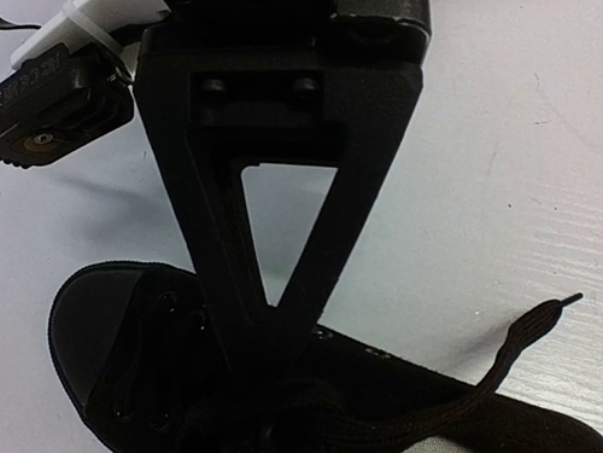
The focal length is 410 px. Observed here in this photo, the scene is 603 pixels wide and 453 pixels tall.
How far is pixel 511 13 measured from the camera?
23.0cm

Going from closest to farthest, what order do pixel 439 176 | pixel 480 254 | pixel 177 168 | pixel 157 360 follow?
pixel 177 168 < pixel 157 360 < pixel 480 254 < pixel 439 176

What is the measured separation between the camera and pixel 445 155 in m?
0.196

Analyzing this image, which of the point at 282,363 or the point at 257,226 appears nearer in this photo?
the point at 282,363

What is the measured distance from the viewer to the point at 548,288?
155 millimetres

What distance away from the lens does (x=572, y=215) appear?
0.540 feet

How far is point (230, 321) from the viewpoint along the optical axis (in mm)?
98

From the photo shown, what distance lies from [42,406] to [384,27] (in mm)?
245

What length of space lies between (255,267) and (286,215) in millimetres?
90

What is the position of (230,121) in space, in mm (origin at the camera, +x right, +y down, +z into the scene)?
(-16, -24, 91)

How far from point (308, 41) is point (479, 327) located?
13.2 centimetres

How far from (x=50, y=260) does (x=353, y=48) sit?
243 millimetres

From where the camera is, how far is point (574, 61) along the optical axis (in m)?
0.201

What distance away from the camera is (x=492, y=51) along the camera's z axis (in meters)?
0.219

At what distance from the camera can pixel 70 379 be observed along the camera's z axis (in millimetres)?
151

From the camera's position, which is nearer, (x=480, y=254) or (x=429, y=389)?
(x=429, y=389)

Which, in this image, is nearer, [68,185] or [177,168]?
[177,168]

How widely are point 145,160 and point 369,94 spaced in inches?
8.14

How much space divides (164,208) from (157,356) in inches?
4.40

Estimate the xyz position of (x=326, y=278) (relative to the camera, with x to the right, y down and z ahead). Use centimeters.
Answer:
(0.6, 1.2, 9.3)

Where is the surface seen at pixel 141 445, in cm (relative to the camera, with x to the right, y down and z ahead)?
(-5.9, 8.4, 13.3)

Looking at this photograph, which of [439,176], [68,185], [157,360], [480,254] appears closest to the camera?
[157,360]

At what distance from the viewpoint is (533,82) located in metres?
0.202
